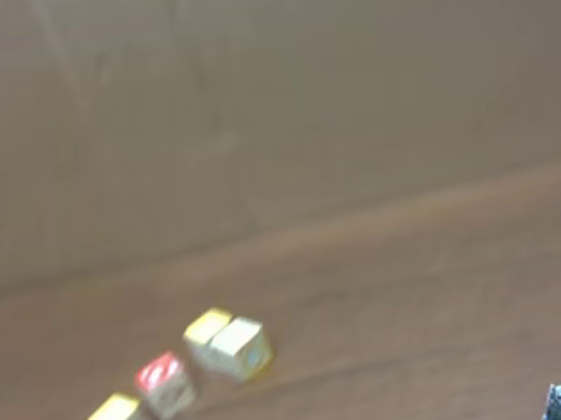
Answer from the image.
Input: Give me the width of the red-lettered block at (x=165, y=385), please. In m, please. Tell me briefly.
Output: The real width of the red-lettered block at (x=165, y=385) is roughly 0.033 m.
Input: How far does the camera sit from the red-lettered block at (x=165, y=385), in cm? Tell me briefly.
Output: Along the camera's viewing axis, the red-lettered block at (x=165, y=385) is 41.3 cm out.
